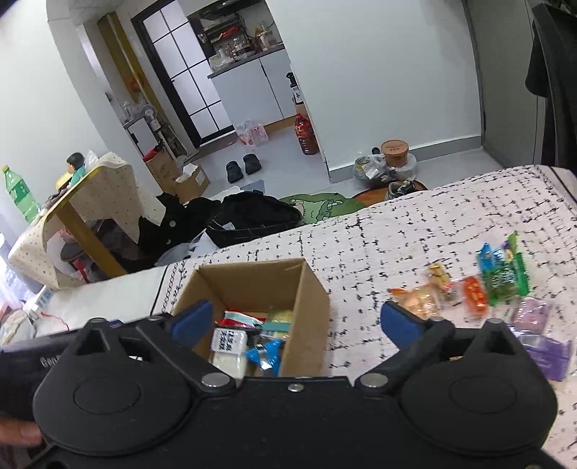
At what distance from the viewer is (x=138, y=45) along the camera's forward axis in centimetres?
210.6

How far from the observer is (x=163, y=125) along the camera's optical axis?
8.680 feet

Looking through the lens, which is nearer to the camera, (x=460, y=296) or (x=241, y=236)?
(x=460, y=296)

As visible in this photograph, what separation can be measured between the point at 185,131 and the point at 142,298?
9.612 ft

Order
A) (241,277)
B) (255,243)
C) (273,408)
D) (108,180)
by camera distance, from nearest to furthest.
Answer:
(273,408), (241,277), (255,243), (108,180)

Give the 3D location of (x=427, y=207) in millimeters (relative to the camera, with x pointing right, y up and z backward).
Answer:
(210, 48, -391)

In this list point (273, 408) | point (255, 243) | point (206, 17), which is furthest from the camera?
point (206, 17)

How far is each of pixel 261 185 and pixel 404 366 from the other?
1687mm

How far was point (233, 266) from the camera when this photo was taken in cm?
32.3

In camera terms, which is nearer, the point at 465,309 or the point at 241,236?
the point at 465,309

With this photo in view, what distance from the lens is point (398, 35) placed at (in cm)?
91.4

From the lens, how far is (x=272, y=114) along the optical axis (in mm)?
2329

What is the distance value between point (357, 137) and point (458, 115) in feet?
1.940

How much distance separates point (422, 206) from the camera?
398 millimetres

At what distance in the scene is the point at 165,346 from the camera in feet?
0.223

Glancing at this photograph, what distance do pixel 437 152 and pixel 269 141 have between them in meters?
1.445

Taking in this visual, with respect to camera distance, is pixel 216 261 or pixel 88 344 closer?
pixel 88 344

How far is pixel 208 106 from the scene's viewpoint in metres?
2.719

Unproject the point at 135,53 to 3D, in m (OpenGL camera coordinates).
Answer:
(-1.854, 2.145, -2.157)

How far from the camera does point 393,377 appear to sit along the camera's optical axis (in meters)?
0.057

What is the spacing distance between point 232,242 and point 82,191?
777 mm

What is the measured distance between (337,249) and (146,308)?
1.293ft

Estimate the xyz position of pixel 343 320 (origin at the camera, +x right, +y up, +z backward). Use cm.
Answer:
(6.0, -10.3, -32.2)
